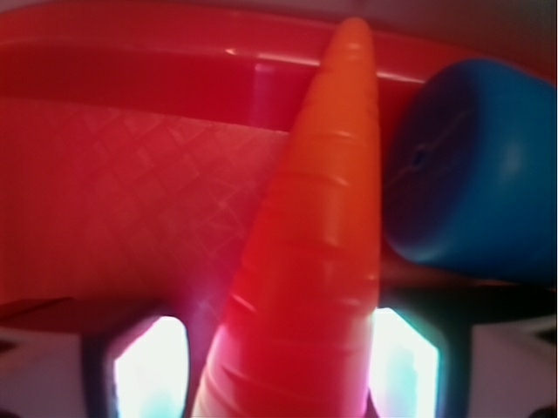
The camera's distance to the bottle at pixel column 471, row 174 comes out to 5.5 centimeters.
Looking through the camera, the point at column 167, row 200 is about 7.8 centimeters away.
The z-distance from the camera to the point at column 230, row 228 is 7.8 centimeters.
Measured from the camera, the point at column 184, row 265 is 7.9 centimeters away.
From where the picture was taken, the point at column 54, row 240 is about 7.8 centimeters away.
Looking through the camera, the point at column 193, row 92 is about 7.3 centimeters away.
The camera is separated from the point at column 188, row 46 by 6.7 centimeters.
